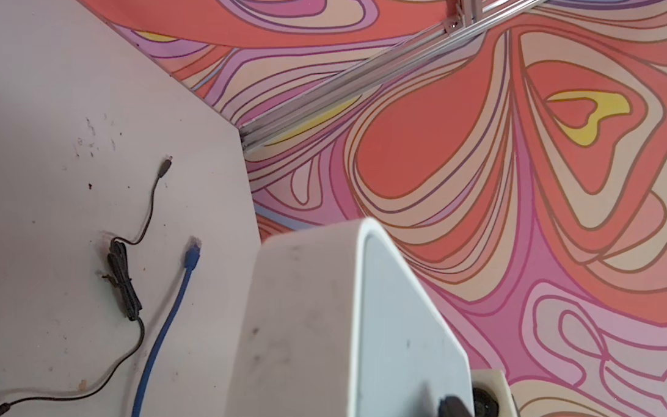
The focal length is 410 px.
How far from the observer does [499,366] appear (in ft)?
1.791

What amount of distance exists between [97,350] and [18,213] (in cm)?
11.4

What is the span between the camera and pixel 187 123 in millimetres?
586

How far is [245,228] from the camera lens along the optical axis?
631 mm

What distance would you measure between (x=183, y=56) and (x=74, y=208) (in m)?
0.331

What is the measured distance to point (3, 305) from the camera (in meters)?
0.284

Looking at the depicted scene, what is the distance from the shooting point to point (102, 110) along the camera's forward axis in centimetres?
44.0

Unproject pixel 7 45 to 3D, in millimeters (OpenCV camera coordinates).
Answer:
(-281, -132, 359)

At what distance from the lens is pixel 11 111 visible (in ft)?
1.114

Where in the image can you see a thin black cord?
[123, 286]

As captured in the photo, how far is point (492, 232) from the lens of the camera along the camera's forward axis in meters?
0.591

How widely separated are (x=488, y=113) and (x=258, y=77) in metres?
0.387

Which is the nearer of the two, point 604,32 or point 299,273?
point 299,273

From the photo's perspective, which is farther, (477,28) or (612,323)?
(477,28)

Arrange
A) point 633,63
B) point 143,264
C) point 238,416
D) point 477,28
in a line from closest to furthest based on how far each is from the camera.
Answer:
point 238,416 < point 143,264 < point 633,63 < point 477,28

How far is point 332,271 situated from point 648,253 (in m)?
0.599

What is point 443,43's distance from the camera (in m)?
0.694

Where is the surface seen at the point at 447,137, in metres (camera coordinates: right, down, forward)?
(0.187, -0.109, 0.659)
